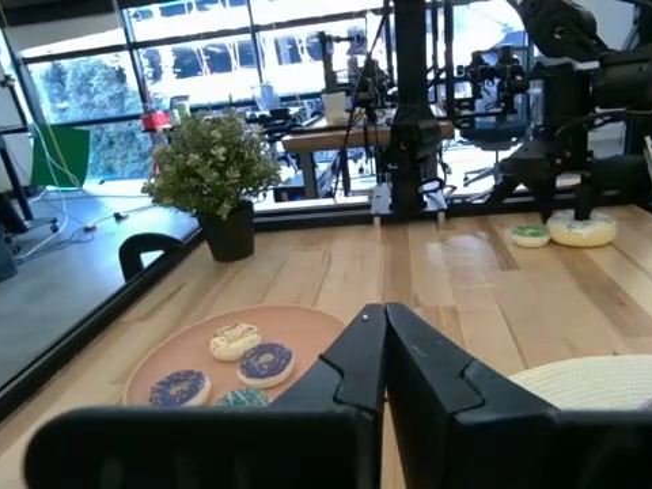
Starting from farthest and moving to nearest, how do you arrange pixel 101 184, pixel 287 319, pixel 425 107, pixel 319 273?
pixel 101 184, pixel 425 107, pixel 319 273, pixel 287 319

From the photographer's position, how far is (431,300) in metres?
0.495

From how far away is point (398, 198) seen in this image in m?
0.747

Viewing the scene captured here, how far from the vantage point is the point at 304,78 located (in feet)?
12.373

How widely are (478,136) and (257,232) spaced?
2009 mm

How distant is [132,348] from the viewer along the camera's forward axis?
1.585 ft

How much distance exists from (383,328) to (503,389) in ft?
0.098

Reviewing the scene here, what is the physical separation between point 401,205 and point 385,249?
126mm

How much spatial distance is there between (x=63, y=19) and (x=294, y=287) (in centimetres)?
444.1

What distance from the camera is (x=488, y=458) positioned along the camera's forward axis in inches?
1.84

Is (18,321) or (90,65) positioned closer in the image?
(18,321)

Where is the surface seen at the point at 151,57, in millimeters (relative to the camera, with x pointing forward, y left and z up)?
(3887, 1508, 1619)

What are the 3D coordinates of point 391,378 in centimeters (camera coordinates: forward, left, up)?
(8.8, -1.3, -2.7)

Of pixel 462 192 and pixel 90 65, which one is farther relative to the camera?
pixel 90 65

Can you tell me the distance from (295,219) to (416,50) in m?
0.341

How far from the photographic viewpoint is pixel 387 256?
2.070 ft

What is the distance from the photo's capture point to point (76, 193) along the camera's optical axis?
4028 mm

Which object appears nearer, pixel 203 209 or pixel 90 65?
pixel 203 209

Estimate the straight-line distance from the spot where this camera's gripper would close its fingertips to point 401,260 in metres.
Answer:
0.513

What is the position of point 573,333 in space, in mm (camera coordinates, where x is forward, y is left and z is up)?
(399, -232, -83)

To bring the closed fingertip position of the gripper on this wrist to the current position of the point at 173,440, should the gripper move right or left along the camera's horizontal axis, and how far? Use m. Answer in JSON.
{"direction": "left", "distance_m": 0.028}

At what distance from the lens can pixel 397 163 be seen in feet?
2.379

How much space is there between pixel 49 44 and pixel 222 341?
4583 millimetres

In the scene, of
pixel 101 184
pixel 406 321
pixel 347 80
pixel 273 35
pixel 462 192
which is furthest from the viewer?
pixel 101 184

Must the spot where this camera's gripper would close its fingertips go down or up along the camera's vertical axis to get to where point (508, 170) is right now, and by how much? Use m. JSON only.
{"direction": "up", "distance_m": 0.123}

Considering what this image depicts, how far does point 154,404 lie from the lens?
0.356 m

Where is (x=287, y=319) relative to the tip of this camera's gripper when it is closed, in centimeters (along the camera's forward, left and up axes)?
(35.1, 5.5, -5.8)
